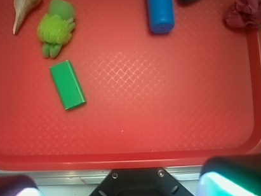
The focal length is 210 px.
- How far off is the crumpled red paper seen at 245,11 from whoever took this picture?
- 0.278 meters
- What distance is the pebbled red plastic tray seen at 122,142 from the camera at?
- 0.283 meters
- What's the distance to the surface at 88,66 from the camera position?
- 0.295 meters
- How far does the camera sit from the surface at 158,135?
- 0.287 meters
- I'm checking: the surface at 64,86 further than 0.18 meters from the camera? True or false?
- True
